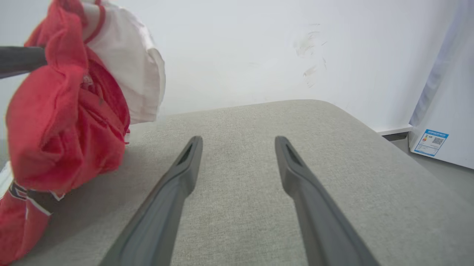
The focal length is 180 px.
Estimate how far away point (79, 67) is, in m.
0.12
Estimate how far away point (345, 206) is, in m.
0.20
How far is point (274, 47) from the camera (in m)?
0.56
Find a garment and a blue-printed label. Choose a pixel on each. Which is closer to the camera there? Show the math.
Garment: pixel (68, 116), depth ≈ 10.8 cm
Blue-printed label: pixel (430, 143), depth ≈ 64.0 cm
Compare the depths: 10.8 < 64.0
Closer to the camera: garment
